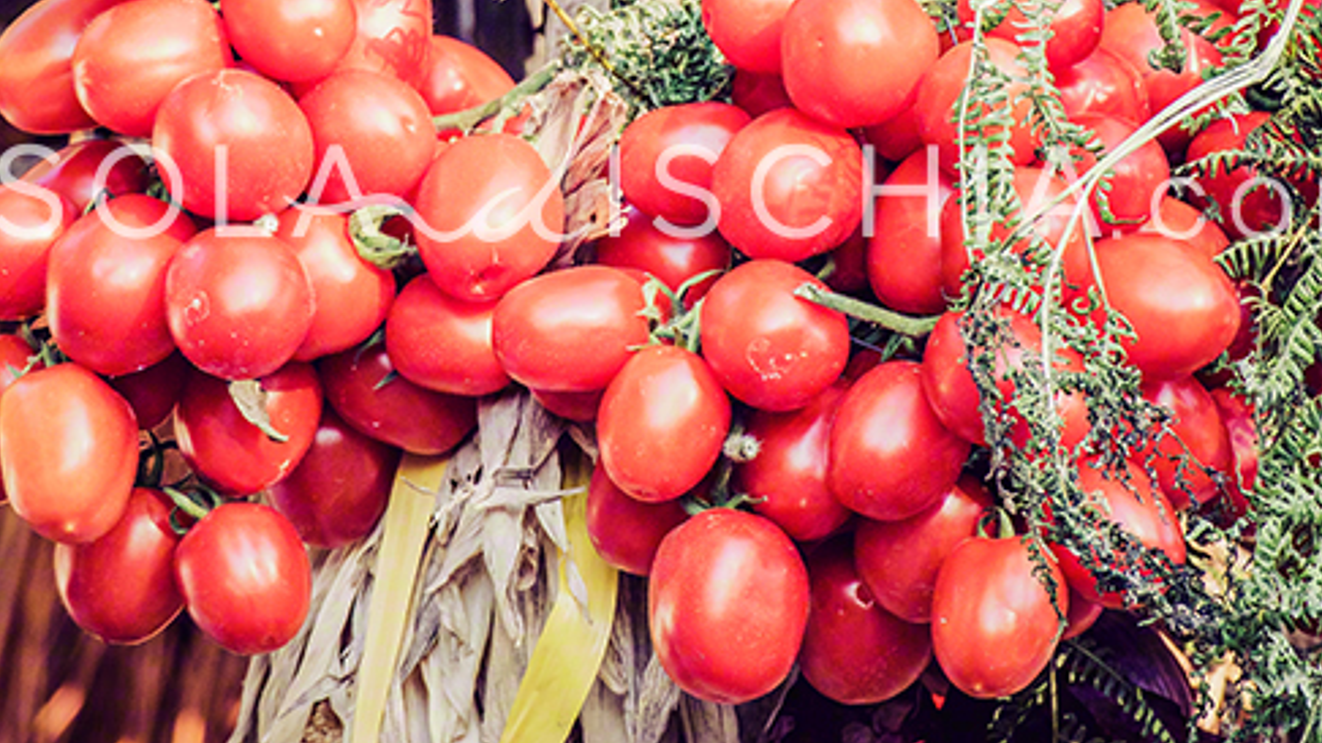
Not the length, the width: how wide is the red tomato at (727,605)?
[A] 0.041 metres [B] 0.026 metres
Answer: A
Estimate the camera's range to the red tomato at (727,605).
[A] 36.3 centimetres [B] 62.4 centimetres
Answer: B
